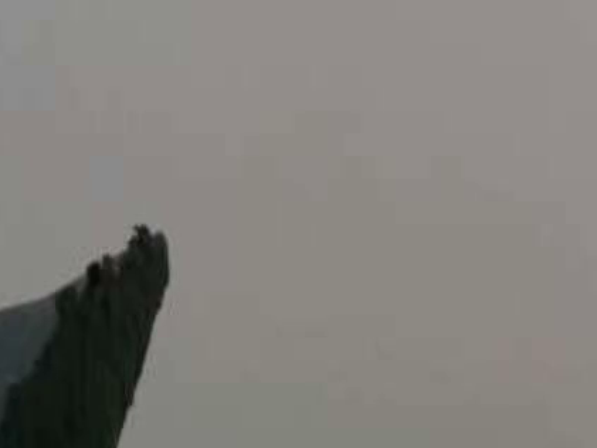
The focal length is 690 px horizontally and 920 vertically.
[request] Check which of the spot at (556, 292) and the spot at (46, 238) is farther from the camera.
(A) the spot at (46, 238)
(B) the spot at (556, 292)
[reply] (A) the spot at (46, 238)
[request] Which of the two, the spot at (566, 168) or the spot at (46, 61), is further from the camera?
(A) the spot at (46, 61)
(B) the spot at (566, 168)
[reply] (A) the spot at (46, 61)
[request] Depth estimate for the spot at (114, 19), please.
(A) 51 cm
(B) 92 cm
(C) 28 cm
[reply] (B) 92 cm
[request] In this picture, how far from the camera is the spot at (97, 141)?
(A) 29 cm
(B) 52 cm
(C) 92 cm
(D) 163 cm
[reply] (C) 92 cm
